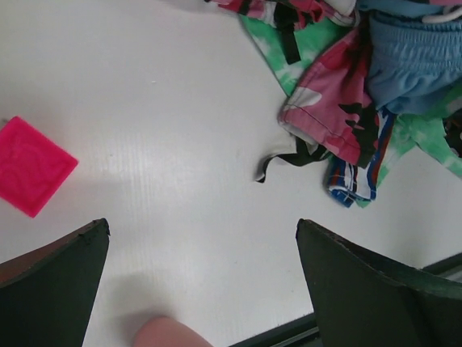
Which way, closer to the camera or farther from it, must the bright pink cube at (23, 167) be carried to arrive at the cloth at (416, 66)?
Farther.

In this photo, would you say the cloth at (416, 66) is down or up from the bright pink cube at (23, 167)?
Up.

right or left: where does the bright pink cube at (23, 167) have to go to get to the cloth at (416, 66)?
Right.

